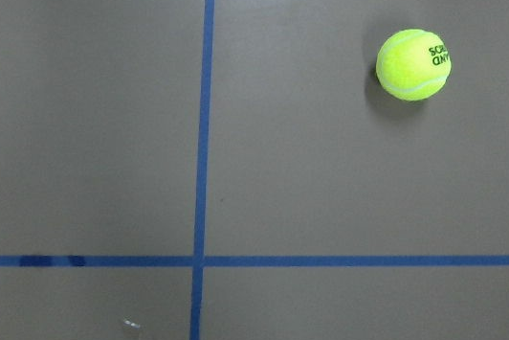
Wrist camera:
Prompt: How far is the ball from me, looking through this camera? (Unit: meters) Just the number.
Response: 0.396

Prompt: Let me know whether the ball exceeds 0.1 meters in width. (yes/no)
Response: no

